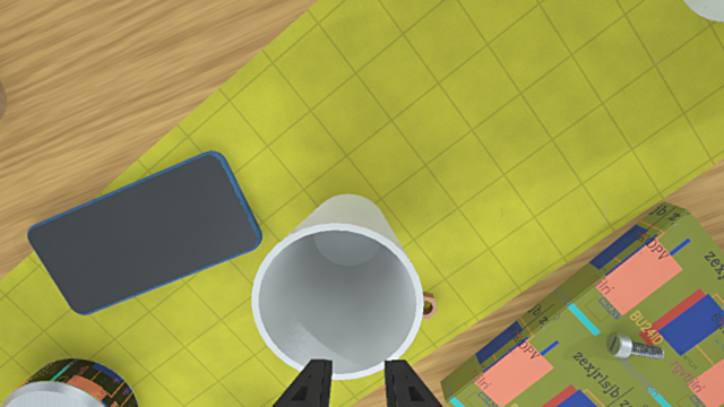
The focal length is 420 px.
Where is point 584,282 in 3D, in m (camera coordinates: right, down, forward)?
(0.147, 0.052, 0.276)

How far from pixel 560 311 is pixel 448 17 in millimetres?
200

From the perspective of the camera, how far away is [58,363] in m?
0.30

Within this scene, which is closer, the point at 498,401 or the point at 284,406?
the point at 284,406

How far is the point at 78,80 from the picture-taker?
10.35 inches

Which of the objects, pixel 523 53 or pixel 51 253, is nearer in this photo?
pixel 523 53

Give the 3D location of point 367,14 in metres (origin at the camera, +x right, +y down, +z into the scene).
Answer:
(0.003, -0.114, 0.250)

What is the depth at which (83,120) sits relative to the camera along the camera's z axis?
0.27 metres

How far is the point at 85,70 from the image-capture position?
261mm

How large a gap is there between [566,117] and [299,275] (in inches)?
7.57

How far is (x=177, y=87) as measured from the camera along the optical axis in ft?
0.86

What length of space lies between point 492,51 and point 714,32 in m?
0.13

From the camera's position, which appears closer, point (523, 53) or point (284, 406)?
point (284, 406)

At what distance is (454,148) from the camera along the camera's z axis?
269 mm

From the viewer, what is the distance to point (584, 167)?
0.27m

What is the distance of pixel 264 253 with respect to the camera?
0.948 feet

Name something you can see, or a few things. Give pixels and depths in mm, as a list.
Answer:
- phone (147, 234): 278 mm
- cup (338, 291): 256 mm
- bolt (626, 347): 262 mm
- book (600, 300): 270 mm
- nut (431, 308): 292 mm

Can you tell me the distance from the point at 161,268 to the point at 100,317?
0.225ft
